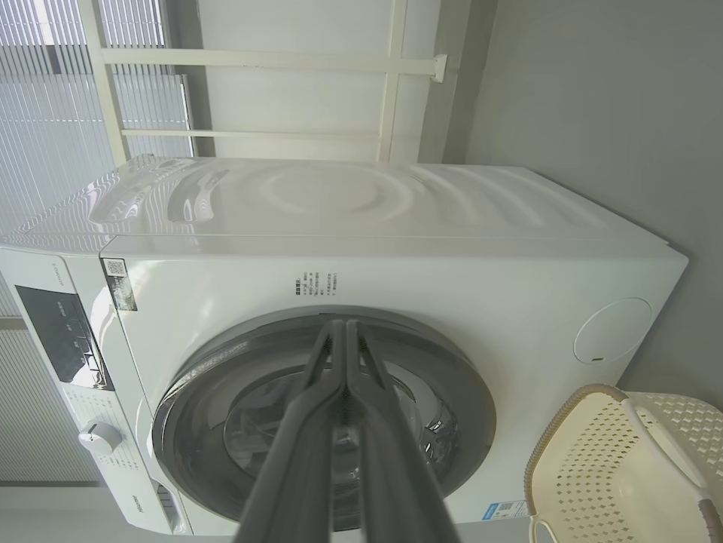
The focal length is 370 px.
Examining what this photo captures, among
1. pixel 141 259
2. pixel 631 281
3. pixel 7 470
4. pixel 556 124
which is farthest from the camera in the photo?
pixel 7 470

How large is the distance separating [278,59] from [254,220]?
2.869 feet

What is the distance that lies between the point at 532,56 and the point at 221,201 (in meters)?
0.738

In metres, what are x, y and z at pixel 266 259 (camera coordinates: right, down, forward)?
(-0.103, -0.013, 0.390)

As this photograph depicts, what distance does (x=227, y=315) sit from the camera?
40.4 centimetres

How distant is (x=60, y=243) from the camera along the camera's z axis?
0.377 meters

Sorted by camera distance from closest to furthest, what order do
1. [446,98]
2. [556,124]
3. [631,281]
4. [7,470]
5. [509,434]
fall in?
[631,281]
[509,434]
[556,124]
[446,98]
[7,470]

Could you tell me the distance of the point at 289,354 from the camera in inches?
15.75

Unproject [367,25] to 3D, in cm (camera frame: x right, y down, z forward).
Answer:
(1.5, -72.4, 113.8)

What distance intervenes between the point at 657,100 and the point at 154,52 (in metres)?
1.174

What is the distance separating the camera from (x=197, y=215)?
46.9cm

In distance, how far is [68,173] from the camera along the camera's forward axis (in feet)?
4.128

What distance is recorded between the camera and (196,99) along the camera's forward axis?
3.810 ft

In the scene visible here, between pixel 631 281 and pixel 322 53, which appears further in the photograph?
pixel 322 53

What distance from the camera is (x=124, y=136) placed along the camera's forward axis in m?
1.123

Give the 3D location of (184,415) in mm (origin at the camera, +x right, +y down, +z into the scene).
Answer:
(-214, 174, 418)

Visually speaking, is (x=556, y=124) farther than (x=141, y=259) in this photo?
Yes

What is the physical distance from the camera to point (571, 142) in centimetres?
70.1

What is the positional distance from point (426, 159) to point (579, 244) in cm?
85.4

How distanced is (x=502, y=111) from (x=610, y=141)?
0.390m

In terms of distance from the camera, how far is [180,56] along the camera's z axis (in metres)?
1.056

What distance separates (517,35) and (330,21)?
53.4 centimetres

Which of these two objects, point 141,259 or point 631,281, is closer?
point 141,259
